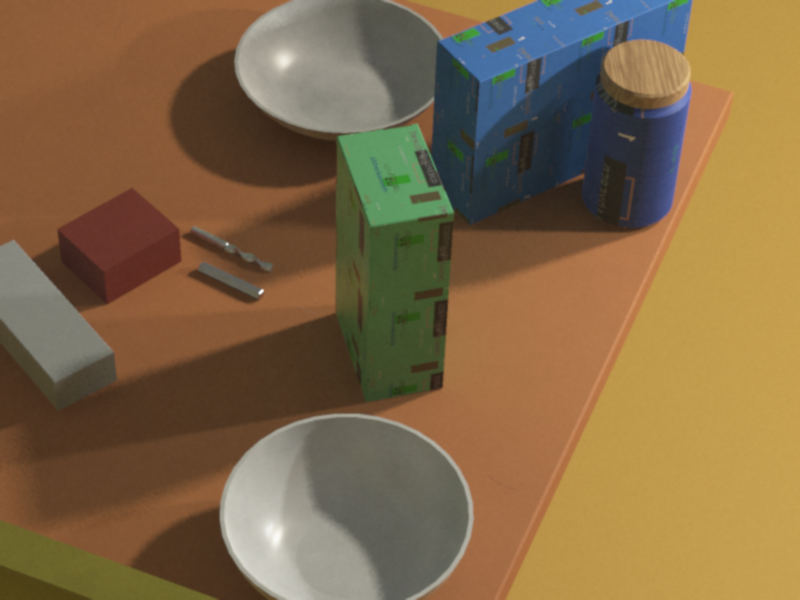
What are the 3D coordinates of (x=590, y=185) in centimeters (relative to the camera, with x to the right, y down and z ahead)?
(15.3, -9.2, 167.4)

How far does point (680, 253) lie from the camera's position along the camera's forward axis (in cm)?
268.5

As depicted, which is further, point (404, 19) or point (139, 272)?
point (404, 19)

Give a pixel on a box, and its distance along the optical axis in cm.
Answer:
(392, 261), 144.9 cm

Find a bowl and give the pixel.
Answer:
(346, 511)

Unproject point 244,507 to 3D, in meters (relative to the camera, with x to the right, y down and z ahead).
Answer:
(-0.107, 0.143, 1.440)

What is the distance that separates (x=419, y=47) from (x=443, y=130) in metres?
0.162

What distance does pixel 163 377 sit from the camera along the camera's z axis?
156.3 cm

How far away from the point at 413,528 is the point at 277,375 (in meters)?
0.180

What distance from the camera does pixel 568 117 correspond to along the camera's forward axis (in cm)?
166.7

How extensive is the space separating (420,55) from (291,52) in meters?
0.112

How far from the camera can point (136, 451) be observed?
4.967 feet

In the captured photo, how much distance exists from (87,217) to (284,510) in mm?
312

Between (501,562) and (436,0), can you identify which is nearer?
(501,562)

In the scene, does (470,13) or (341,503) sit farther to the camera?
(470,13)

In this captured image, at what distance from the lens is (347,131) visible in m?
1.691

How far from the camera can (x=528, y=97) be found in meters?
1.620

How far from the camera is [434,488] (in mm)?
1457

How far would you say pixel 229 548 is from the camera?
138.6 cm
